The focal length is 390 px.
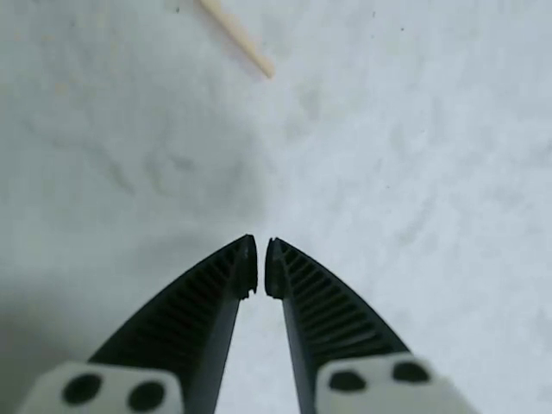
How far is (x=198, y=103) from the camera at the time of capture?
149 millimetres

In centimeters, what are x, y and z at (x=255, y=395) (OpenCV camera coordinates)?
(-1.2, 7.8, 16.2)

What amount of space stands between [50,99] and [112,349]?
0.323 feet

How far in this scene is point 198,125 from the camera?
0.490 ft

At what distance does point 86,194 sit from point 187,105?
0.05 m

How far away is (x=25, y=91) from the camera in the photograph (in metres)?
0.14

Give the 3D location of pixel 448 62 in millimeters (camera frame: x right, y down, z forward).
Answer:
(70, -62, 168)

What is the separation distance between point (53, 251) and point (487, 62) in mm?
194

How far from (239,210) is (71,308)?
0.236 feet

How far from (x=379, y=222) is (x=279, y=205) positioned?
0.04 meters

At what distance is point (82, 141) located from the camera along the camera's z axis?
0.14 m

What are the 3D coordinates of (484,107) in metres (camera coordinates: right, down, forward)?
(0.089, -0.045, 0.174)

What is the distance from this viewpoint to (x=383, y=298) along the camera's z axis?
0.17 m

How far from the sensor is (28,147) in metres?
0.14

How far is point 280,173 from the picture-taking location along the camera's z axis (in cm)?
15.8

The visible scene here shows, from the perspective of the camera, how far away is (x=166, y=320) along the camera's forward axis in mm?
95

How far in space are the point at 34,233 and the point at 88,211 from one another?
20 millimetres

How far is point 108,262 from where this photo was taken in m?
0.15
